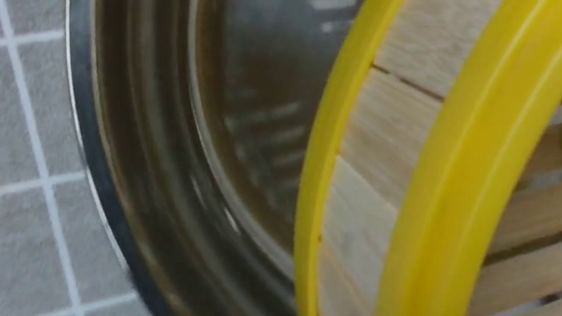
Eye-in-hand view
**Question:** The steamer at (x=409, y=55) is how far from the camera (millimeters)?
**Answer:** approx. 105 millimeters

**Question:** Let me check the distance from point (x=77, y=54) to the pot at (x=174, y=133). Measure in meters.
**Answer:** approx. 0.037 meters

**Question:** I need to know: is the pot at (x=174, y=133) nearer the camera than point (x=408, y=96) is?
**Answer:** no

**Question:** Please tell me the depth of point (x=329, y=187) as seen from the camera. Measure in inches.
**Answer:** approx. 4.8 inches

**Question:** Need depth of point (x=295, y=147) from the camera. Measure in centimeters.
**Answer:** approx. 24.5 centimeters

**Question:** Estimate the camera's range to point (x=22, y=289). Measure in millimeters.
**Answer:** approx. 226 millimeters

